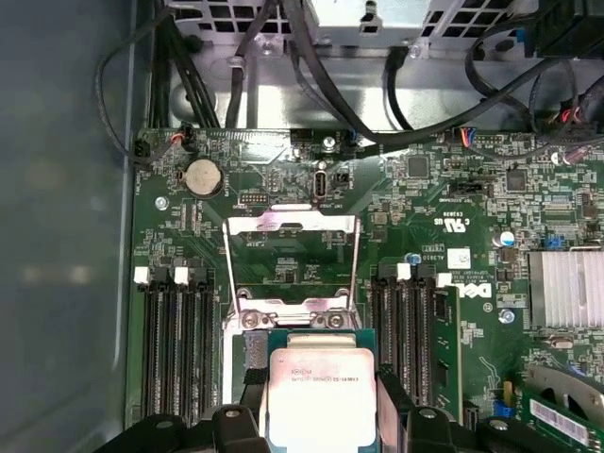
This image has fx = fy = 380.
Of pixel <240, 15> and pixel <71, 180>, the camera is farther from pixel <240, 15>.
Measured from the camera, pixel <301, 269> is 8.3 in away.
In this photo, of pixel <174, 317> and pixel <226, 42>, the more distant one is pixel <226, 42>.
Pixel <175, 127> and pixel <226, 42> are 2.7 in apart.
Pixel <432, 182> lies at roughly 8.5 in from the camera.
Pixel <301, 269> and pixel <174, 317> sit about 2.9 in from each other.
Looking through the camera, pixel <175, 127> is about 8.5 in away.
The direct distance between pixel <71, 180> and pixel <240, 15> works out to 5.2 in.
